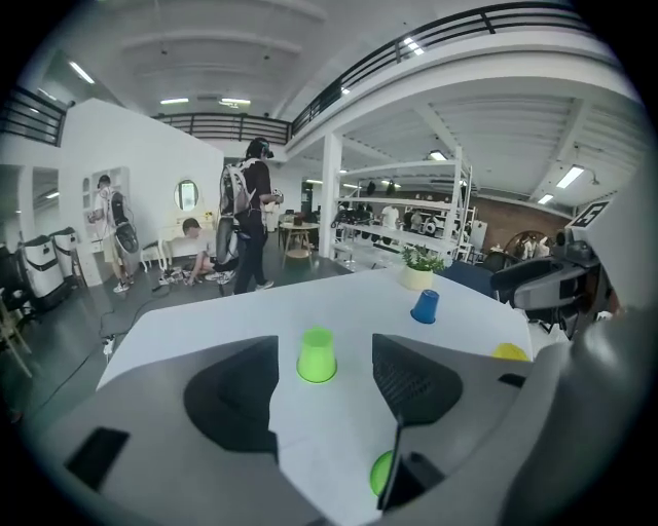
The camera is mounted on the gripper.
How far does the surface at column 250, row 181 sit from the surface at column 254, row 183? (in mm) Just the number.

44

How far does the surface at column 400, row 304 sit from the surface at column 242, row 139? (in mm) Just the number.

5521

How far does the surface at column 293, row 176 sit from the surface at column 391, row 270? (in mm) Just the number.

6111

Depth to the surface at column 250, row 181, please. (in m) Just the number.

1.312

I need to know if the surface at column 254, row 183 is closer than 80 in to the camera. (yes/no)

Yes.

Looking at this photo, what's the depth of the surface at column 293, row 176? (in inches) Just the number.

221.6

